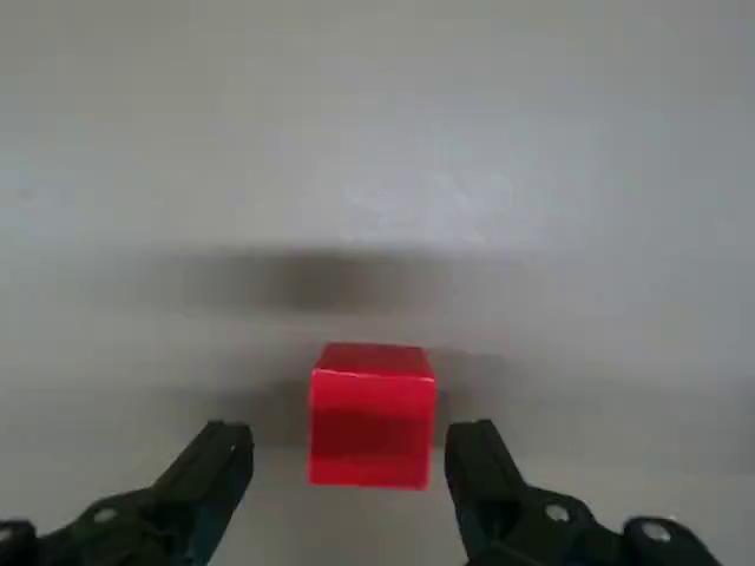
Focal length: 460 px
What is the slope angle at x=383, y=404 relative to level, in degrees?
2

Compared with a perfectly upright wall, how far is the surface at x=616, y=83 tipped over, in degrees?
90

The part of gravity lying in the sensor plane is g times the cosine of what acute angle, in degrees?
84

